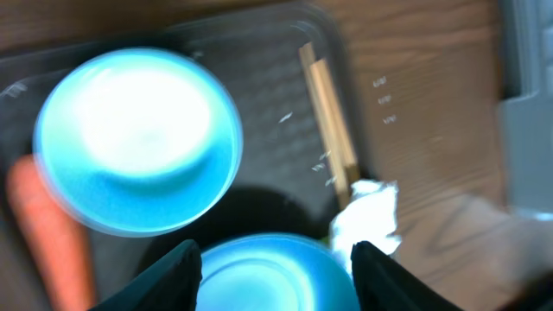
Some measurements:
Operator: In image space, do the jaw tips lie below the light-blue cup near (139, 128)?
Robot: Yes.
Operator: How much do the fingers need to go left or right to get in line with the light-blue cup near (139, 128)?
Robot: It comes to 11.0 cm to the left.
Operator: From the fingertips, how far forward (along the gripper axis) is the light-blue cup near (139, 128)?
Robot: 13.8 cm ahead.
